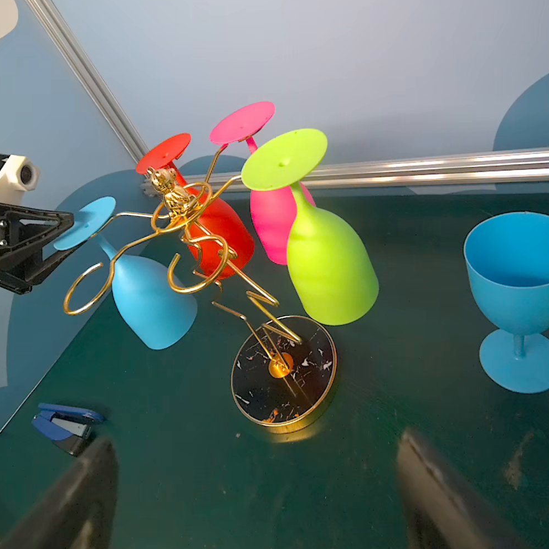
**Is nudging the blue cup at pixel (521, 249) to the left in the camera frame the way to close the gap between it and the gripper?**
yes

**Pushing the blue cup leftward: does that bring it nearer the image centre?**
yes

